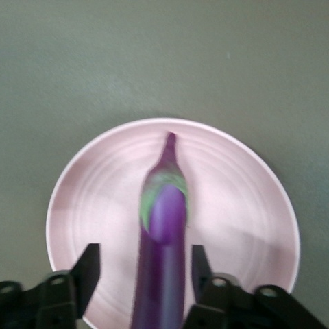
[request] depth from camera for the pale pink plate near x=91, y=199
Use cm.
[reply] ~22.4 cm
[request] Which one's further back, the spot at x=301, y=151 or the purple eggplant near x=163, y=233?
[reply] the spot at x=301, y=151
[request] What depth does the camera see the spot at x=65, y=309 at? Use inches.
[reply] ~3.5 in
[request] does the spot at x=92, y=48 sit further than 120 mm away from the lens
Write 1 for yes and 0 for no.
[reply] 1
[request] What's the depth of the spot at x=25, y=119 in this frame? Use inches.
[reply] ~9.4 in
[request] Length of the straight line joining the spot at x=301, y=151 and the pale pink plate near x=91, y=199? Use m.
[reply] ~0.174 m
